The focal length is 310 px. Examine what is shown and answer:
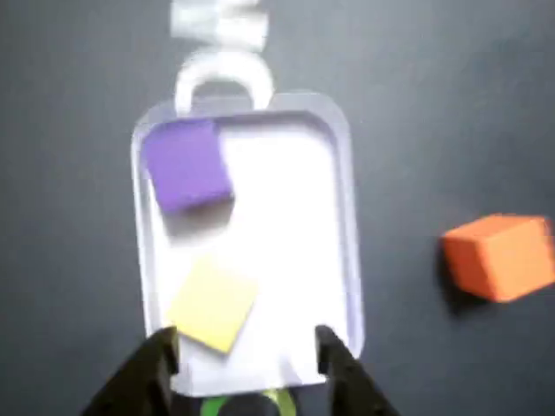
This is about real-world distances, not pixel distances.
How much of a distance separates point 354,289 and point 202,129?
0.077 m

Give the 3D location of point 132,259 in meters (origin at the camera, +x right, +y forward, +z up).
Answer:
(-0.053, 0.112, -0.019)

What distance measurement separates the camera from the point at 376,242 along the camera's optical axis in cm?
12.1

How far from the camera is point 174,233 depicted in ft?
0.367

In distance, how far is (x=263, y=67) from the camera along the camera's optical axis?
113 mm

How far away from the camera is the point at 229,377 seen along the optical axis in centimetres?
11.6

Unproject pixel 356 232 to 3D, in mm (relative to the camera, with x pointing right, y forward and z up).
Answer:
(31, 120, -10)

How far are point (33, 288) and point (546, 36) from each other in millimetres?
223

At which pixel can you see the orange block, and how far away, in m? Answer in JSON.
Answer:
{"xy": [500, 258], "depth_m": 0.102}

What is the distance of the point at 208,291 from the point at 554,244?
14.4cm

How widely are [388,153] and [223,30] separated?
0.249 ft

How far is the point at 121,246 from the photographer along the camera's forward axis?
111 mm

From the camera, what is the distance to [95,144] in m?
0.109

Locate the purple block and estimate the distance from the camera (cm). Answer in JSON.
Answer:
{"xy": [186, 164], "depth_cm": 9.5}

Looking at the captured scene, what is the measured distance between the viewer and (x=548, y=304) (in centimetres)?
13.0

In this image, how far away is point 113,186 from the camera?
0.360 feet
